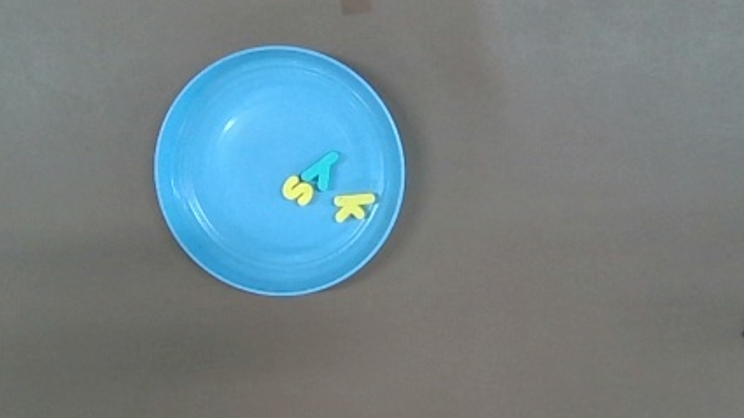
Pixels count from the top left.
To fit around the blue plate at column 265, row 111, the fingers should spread 194 millimetres.
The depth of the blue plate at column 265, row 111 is 544 millimetres.
